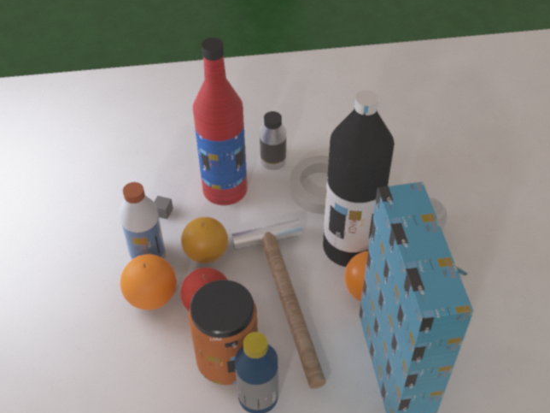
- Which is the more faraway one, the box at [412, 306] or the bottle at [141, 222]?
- The bottle.
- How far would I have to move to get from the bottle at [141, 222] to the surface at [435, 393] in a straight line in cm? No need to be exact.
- 48 cm.
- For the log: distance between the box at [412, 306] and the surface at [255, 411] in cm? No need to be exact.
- 31 cm.
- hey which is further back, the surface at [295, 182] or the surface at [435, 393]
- The surface at [295, 182].
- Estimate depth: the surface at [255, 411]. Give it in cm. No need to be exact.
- 103 cm.
